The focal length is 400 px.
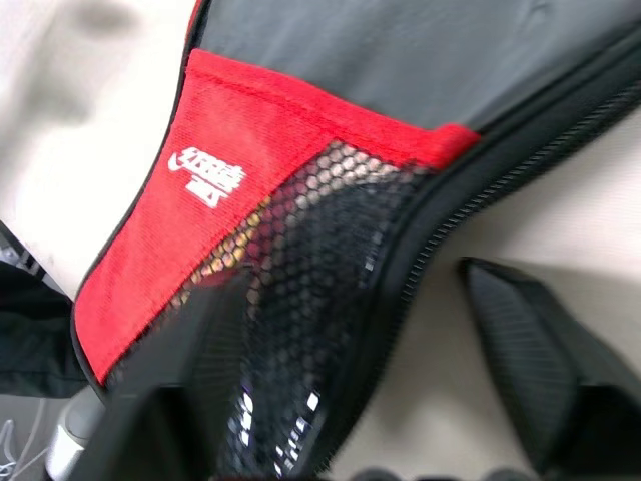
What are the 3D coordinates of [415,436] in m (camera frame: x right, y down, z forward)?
(0.026, 0.050, 0.101)

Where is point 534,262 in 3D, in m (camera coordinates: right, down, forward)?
(0.053, 0.005, 0.095)

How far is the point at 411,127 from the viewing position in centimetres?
10.5

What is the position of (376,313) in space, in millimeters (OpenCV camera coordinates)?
(14, 17, 93)

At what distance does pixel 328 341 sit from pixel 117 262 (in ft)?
0.34

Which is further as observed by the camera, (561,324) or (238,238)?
(238,238)

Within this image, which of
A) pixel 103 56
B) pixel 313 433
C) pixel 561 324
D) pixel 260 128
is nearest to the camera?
pixel 561 324

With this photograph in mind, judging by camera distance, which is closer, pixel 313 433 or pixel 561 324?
pixel 561 324

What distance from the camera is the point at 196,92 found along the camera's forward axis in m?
0.16

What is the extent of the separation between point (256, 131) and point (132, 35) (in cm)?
16.5

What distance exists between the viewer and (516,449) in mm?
89

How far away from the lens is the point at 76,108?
0.26 metres

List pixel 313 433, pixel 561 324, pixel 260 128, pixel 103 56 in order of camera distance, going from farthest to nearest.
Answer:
pixel 103 56
pixel 260 128
pixel 313 433
pixel 561 324

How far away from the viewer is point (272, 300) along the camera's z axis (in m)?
0.11

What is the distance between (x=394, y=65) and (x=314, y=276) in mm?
63

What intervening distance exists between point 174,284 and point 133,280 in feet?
0.09

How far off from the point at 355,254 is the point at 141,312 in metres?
0.08

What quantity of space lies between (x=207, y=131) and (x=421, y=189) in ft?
0.30

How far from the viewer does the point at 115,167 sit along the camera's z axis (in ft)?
0.71

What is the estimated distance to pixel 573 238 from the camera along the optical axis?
0.303 feet

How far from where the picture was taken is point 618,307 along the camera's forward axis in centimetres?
8.8

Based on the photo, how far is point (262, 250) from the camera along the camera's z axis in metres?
0.12

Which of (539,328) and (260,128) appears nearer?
(539,328)
